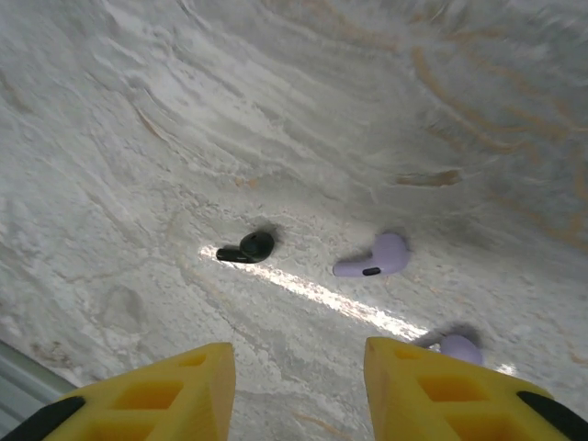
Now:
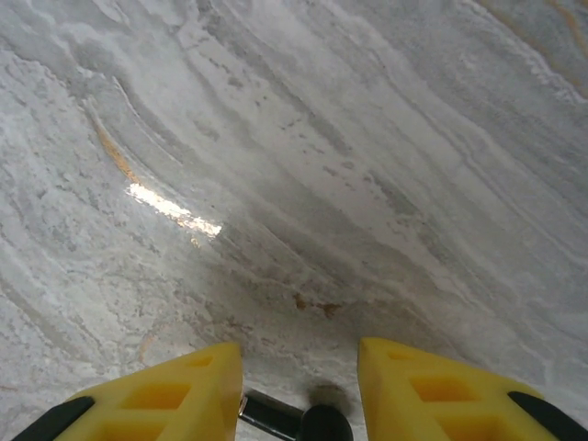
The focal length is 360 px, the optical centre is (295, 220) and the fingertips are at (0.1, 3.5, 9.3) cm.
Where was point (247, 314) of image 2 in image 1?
[214, 196]
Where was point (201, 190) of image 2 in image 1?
[184, 132]
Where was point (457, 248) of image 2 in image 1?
[303, 131]
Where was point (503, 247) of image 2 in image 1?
[324, 125]
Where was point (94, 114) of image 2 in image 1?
[137, 108]
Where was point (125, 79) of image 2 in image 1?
[148, 88]
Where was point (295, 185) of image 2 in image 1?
[223, 118]
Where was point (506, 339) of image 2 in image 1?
[344, 179]
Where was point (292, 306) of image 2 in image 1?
[234, 186]
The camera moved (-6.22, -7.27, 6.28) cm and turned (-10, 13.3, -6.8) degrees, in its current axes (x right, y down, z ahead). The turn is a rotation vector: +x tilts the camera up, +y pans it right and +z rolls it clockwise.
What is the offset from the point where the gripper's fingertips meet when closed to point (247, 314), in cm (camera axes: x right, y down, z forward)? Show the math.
Match in image 1: (214, 196)
Lens distortion: small
With the camera's turn undone = (214, 196) rotated by (10, -13.3, 6.8) degrees = (123, 110)
Shift in y = 110 - 314 = -204 px
Pixels from centre = 110 - 220 = -110 px
Depth = (focal length * move down - pixels from centre * move ahead) / shift = (360 * (-7.27) - (-110) * 6.28) / (-204) = (-2617.2 - (-690.8)) / (-204) = -1926.4 / (-204) = 9.4 cm
Right of the camera = (x - centre x) * depth / focal length = (247 - 295) * 9.4 / 360 = -1.3 cm
Down from the camera = (y - centre y) * depth / focal length = (314 - 220) * 9.4 / 360 = 2.5 cm
Offset = (right, down, depth) - fingertips = (-1.3, 2.5, 9.4) - (0.1, 3.5, 9.3) = (-1.4, -1.0, 0.1) cm
Would closing now pinch that exact spot? maybe
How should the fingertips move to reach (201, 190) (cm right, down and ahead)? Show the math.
Match in image 1: (184, 132)
Lens distortion: small
With the camera's turn undone = (184, 132) rotated by (10, -13.3, 6.8) degrees = (90, 27)
Shift in y = 27 - 190 = -163 px
Pixels from centre = 27 - 220 = -193 px
Depth = (focal length * move down - pixels from centre * move ahead) / shift = (360 * (-7.27) - (-193) * 6.28) / (-163) = (-2617.2 - (-1212.04)) / (-163) = -1405.16 / (-163) = 8.6 cm
Right of the camera = (x - centre x) * depth / focal length = (201 - 295) * 8.6 / 360 = -2.2 cm
Down from the camera = (y - centre y) * depth / focal length = (190 - 220) * 8.6 / 360 = -0.7 cm
Offset = (right, down, depth) - fingertips = (-2.2, -0.7, 8.6) - (0.1, 3.5, 9.3) = (-2.3, -4.2, -0.7) cm
Would closing now pinch that exact spot? no
